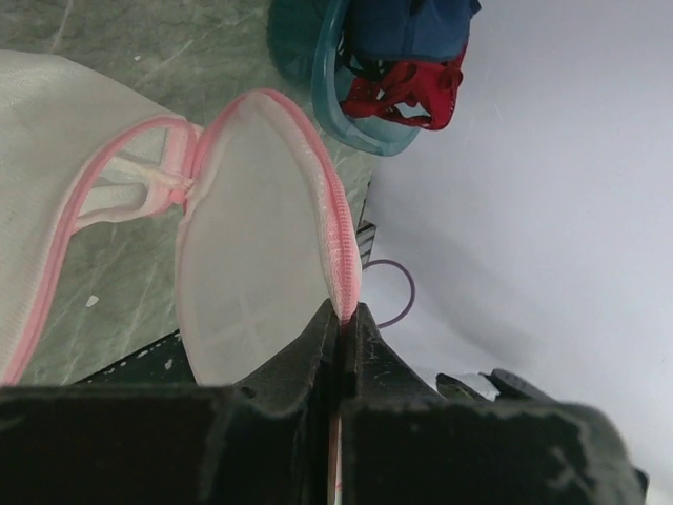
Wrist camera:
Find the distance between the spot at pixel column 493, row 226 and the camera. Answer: approximately 25.7 inches
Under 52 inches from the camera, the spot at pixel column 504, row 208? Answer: yes
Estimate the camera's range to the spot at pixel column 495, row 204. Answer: approximately 25.3 inches
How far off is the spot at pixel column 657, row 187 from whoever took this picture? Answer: approximately 20.7 inches
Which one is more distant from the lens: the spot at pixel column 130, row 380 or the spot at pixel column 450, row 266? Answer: the spot at pixel column 450, row 266
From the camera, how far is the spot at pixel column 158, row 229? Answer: approximately 15.2 inches
